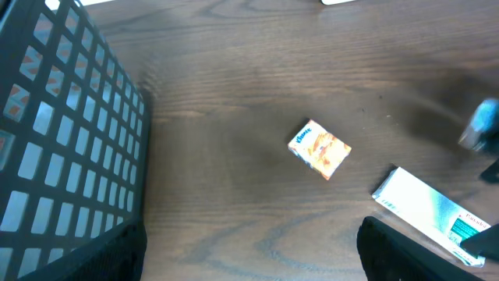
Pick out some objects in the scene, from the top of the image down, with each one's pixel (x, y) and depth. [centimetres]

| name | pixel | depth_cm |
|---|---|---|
| dark green plastic basket | [75, 126] | 23.7 |
| small orange white box | [323, 152] | 35.7 |
| white rectangular box | [408, 197] | 33.4 |

